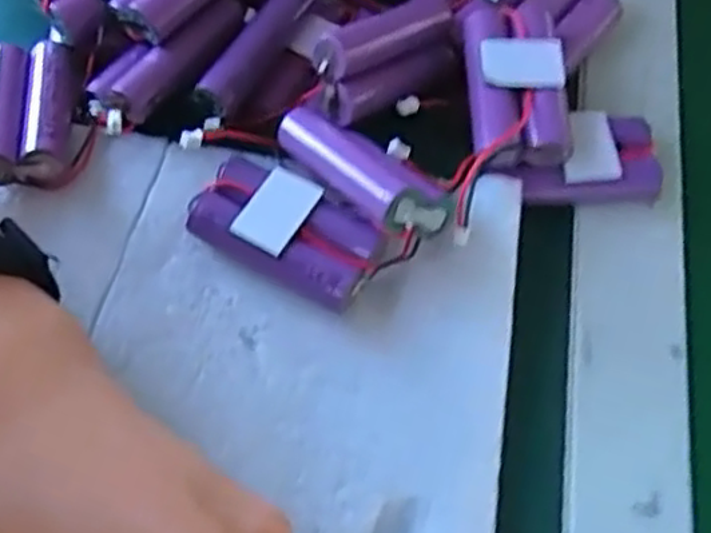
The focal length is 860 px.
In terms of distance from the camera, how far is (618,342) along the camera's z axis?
325 mm

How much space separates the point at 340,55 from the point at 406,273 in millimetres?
84

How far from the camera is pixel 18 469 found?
0.214 m

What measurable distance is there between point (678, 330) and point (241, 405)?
0.162m

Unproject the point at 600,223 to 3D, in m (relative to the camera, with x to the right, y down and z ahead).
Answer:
(0.094, -0.017, 0.342)

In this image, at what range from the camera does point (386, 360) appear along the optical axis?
300mm

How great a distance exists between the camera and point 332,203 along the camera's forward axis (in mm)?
310

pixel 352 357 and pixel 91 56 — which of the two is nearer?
pixel 352 357

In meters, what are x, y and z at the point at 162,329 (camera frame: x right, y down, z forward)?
(-0.069, 0.022, 0.304)

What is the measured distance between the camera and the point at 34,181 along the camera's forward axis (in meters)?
0.320

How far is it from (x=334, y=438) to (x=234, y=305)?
0.198 feet

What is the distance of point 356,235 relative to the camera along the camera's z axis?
307mm

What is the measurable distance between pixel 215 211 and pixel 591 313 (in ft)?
0.471

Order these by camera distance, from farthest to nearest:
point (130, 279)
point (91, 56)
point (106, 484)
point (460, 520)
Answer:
point (91, 56) > point (130, 279) > point (460, 520) > point (106, 484)

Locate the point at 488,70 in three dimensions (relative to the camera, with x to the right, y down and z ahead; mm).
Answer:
(50, -74, 329)

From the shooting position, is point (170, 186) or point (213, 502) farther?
point (170, 186)

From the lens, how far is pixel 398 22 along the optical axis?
34.4 centimetres

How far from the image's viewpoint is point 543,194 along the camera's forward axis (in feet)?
1.114

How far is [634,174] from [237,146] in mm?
153

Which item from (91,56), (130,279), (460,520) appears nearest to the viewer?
(460,520)

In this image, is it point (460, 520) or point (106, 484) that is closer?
point (106, 484)

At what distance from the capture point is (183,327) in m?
0.306

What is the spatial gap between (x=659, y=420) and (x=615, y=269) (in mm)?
58
